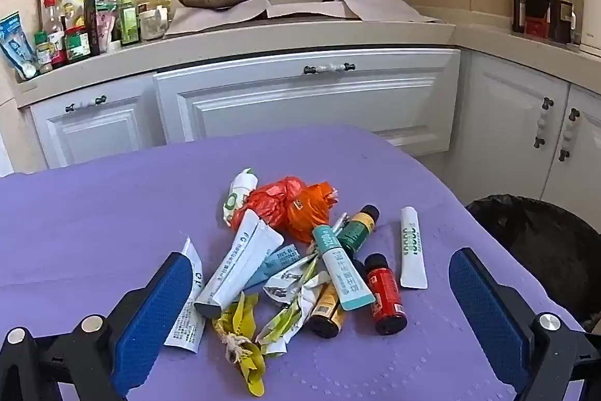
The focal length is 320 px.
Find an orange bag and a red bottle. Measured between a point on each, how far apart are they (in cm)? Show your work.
Orange bag: pixel (308, 210), depth ≈ 28.4 cm
Red bottle: pixel (388, 313), depth ≈ 20.0 cm
Gap in the image plane ≈ 8.5 cm
Depth gap = 28.4 - 20.0 = 8.4 cm
Total distance = sqrt(gap in the image plane^2 + depth gap^2) = sqrt(8.5^2 + 8.4^2) = 12.0 cm
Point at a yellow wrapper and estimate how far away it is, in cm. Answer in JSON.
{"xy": [236, 327], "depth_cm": 19.4}
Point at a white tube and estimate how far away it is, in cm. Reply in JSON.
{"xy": [412, 278], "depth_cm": 24.7}
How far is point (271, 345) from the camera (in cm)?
17.9
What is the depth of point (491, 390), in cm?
15.1
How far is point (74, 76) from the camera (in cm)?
56.2
